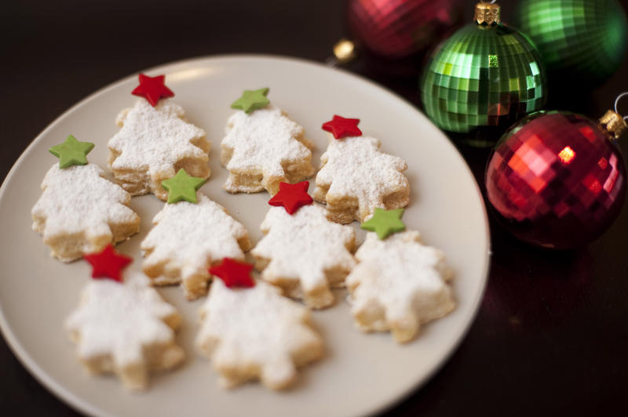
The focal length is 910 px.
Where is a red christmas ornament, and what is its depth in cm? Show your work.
Position in the image: (557, 179)
Edge pixels: (501, 219), (625, 125)
Size in the image = sqrt((625 - 501)**2 + (219 - 125)**2) = 156 px
Real size ~ 7.2 cm
Distance from the camera = focal length * real size / size in the image = 910 * 7.2 / 156 = 42.0 cm
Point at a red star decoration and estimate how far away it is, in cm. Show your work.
Position in the image: (107, 263)
Edge pixels: (85, 259), (128, 264)
Size in the image = sqrt((128 - 85)**2 + (264 - 259)**2) = 43 px
Real size ~ 1.9 cm
Distance from the camera = focal length * real size / size in the image = 910 * 1.9 / 43 = 40.2 cm
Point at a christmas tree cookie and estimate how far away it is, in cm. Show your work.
Position in the image: (254, 331)
Edge pixels: (209, 295), (298, 366)
Size in the image = sqrt((298 - 209)**2 + (366 - 295)**2) = 114 px
Real size ~ 4.9 cm
Distance from the camera = focal length * real size / size in the image = 910 * 4.9 / 114 = 39.1 cm
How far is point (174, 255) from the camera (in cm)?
42.2
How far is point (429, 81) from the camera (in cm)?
48.6
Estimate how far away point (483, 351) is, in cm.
41.7
